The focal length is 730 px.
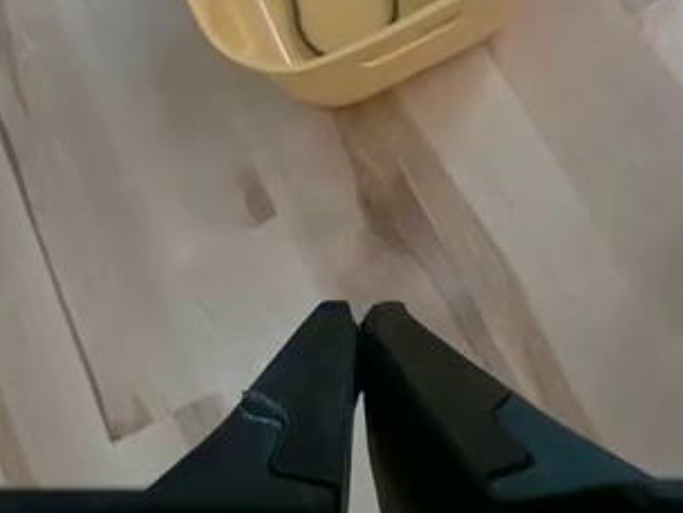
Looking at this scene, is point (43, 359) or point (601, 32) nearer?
point (601, 32)

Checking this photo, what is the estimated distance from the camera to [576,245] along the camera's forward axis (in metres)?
0.230

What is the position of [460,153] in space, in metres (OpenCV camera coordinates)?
(0.038, -0.034, 0.241)

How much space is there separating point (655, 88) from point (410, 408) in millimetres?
191

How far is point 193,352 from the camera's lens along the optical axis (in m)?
0.249

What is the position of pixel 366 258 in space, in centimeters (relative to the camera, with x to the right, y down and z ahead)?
(0.8, 0.0, 24.2)

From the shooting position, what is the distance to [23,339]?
0.864 ft

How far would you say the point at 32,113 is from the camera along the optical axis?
0.909 ft

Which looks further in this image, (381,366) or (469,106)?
(469,106)

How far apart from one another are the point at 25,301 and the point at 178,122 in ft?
0.286

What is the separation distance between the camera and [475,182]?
23.9 cm

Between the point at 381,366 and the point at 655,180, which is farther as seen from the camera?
the point at 655,180

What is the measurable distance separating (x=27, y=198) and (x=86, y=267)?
0.127 ft

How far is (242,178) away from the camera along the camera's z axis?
255 millimetres

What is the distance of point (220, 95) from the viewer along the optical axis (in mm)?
262

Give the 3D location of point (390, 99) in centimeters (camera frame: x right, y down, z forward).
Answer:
(1.6, -5.4, 24.8)

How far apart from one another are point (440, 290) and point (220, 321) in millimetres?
74

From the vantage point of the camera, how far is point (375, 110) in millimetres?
249

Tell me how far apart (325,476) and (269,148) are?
203 mm

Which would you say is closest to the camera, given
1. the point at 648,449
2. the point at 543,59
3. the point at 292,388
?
the point at 292,388

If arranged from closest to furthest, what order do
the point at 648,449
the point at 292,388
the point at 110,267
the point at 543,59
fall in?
the point at 292,388, the point at 648,449, the point at 543,59, the point at 110,267

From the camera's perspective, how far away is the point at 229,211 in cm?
25.4

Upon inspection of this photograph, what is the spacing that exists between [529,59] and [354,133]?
0.062 m
